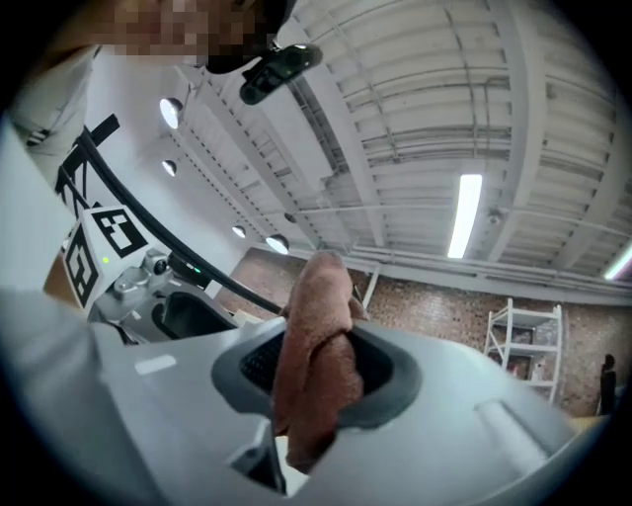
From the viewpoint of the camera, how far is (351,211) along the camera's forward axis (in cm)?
270.0

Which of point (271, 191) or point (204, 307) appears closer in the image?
point (204, 307)

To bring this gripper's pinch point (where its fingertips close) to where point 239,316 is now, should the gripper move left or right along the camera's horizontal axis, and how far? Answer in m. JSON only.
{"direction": "left", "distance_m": 0.509}

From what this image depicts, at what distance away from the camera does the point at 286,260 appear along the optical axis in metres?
4.63

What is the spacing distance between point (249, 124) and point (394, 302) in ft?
13.42

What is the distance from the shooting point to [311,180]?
214.7 cm

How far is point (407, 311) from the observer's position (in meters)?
2.17

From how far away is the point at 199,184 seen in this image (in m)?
4.36

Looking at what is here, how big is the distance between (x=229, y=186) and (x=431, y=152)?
4.73 meters

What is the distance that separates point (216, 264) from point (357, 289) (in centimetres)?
533.3

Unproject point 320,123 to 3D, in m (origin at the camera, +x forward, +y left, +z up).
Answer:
(1.622, -0.036, 1.618)

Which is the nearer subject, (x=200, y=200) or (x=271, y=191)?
(x=271, y=191)

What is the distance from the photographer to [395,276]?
2.65m

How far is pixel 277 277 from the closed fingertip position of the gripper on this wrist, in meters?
4.45

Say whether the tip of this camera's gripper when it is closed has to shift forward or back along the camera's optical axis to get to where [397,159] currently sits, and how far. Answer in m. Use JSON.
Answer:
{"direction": "forward", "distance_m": 1.471}

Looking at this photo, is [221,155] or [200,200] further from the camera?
[200,200]

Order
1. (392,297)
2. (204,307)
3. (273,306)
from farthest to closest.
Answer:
1. (392,297)
2. (273,306)
3. (204,307)

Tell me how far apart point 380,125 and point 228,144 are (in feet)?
10.27

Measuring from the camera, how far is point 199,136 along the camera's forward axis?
108.24 inches

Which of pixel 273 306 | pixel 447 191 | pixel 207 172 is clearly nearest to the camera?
pixel 273 306

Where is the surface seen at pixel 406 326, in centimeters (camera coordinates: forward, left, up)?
(203.0, -143.1, -129.2)

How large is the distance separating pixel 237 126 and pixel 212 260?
481.0cm

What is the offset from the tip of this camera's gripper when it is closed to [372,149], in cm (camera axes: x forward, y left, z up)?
(154.1, -71.2, 129.3)

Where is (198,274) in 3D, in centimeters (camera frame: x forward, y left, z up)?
(511.0, 486.0, -113.1)

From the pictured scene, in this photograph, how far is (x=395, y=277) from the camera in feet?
8.66

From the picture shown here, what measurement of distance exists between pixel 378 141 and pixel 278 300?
3.88 meters

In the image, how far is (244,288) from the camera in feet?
3.40
